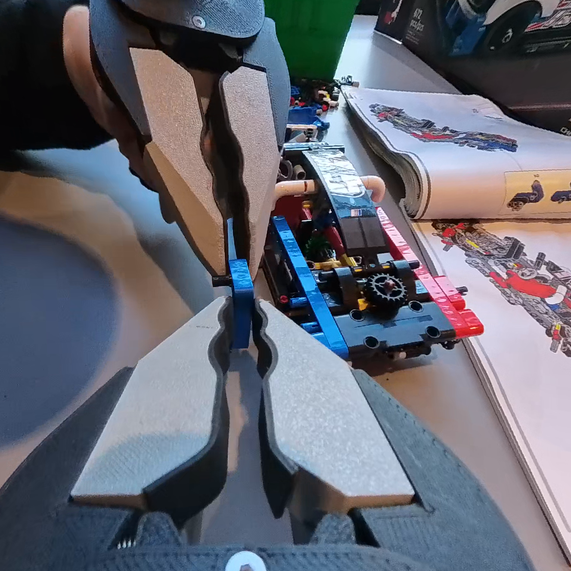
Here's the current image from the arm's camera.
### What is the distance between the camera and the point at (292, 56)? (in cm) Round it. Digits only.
49

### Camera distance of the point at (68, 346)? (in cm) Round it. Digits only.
18

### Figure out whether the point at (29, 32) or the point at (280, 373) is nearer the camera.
point at (280, 373)

